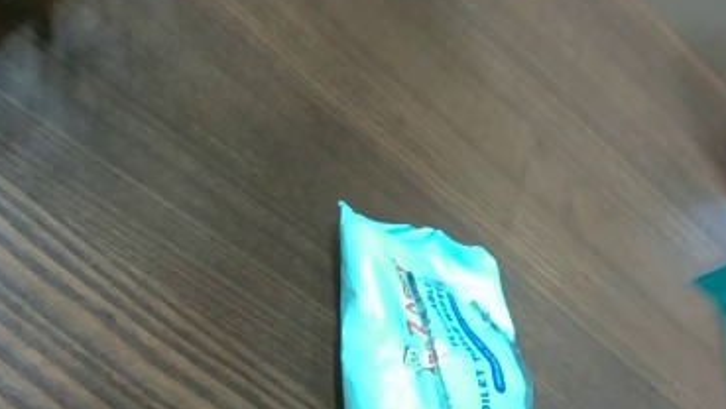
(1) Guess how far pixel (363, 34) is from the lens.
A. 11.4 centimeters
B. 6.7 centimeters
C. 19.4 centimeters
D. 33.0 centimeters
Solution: D.
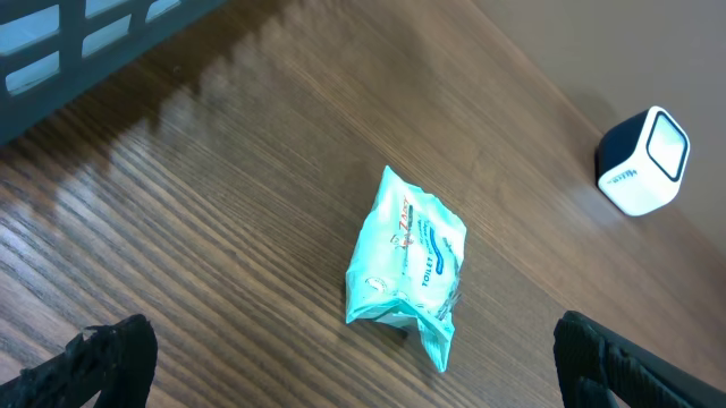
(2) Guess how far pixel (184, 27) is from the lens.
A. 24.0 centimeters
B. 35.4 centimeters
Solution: A.
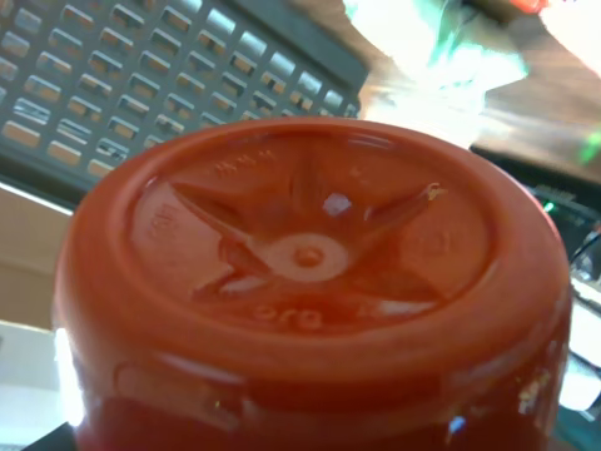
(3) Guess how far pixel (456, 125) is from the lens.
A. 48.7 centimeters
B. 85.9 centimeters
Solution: A.
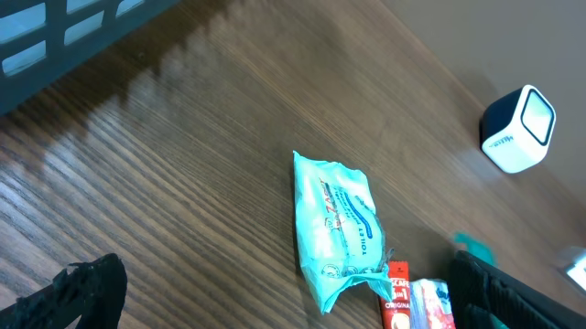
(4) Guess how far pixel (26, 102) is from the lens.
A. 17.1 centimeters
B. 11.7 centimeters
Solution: A.
